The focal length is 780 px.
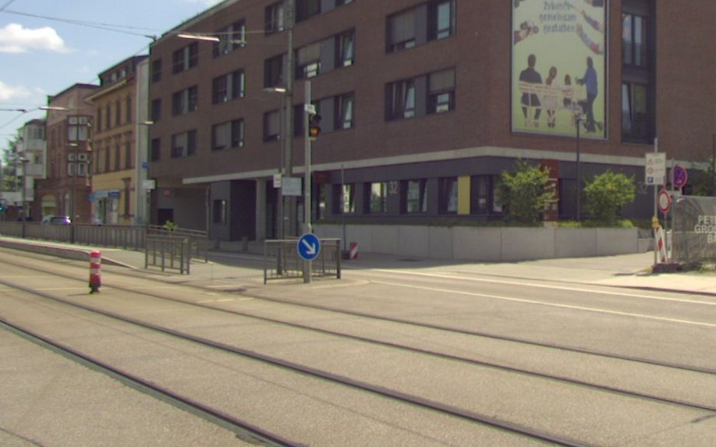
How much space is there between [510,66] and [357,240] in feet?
32.7

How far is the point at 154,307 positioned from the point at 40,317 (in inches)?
72.7

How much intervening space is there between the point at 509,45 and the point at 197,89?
96.3ft

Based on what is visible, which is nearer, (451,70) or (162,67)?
(451,70)

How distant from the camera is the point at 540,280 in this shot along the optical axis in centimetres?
1999

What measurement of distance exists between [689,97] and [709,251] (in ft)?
47.1

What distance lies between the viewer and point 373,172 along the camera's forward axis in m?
34.9

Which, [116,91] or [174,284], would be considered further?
[116,91]

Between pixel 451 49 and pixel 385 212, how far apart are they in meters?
7.70

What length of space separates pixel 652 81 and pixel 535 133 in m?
7.05

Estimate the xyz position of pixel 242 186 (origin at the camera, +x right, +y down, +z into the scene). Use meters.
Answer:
(-6.97, -2.23, 49.09)

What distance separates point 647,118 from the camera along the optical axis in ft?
106

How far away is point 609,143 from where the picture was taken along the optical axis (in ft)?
101

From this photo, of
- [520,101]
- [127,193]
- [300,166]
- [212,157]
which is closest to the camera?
[520,101]

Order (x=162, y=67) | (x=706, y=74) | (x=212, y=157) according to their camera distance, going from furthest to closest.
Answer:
1. (x=162, y=67)
2. (x=212, y=157)
3. (x=706, y=74)

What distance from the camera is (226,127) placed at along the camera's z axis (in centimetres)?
4894

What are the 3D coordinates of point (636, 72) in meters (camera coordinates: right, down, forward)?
(11.93, -6.27, 31.89)

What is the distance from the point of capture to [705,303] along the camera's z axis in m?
13.8

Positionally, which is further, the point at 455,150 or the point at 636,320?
the point at 455,150

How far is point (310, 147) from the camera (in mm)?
39713

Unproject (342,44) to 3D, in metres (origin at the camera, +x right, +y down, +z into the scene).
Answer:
(-0.72, -8.46, 38.02)

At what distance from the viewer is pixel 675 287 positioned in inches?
661

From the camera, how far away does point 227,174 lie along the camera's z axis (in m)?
48.7
